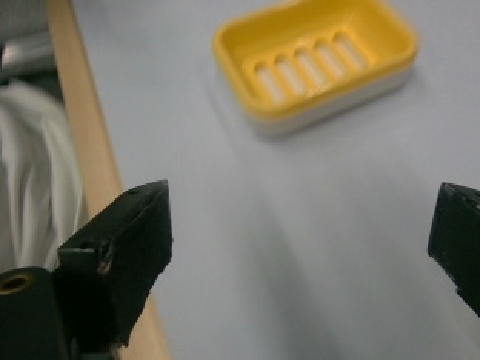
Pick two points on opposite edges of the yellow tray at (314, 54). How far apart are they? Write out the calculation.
True span: about 13.0 cm
Opposite edges: (232, 88), (398, 18)
Span in pixels = sqrt((398 - 232)^2 + (88 - 18)^2) = 180 px
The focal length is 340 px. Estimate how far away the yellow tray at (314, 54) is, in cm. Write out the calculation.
Depth = focal length * true span / span in pixels = 340 * 13.0 / 180 = 24.6 cm
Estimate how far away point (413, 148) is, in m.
0.23
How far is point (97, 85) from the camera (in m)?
0.27
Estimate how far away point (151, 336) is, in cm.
18.9
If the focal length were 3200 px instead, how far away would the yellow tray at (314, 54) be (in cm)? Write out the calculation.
Depth = focal length * true span / span in pixels = 3200 * 13.0 / 180 = 231.1 cm
